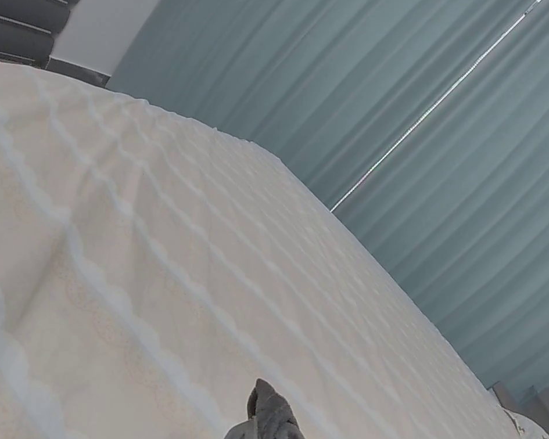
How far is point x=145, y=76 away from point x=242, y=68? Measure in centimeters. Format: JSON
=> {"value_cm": 70.2}
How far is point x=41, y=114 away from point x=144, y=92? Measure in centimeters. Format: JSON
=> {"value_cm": 180.6}
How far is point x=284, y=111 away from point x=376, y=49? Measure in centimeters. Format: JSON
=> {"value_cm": 54.0}
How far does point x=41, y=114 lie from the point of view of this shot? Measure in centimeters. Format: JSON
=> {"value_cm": 27.6}
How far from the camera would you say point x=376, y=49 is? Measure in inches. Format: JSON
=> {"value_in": 52.7}
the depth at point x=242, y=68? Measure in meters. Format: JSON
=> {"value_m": 1.578}
